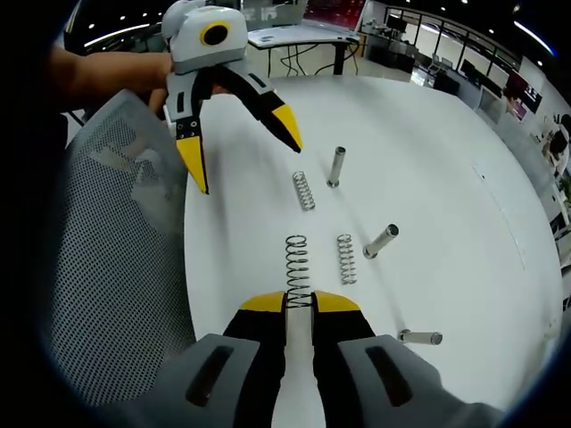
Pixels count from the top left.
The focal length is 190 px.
> Camera-to-point (218, 297) range in inches? Roughly is fine. Don't use digits.
seven inches
> Is point (180, 314) at a shallower depth than point (164, 338)?
no
> Camera-to-point (347, 102) range in inches? Roughly is fine. Don't use digits.
fifteen inches
> If I'm looking through this camera, how far away is point (378, 218) in inches? Roughly is fine. Don't use digits.
eight inches
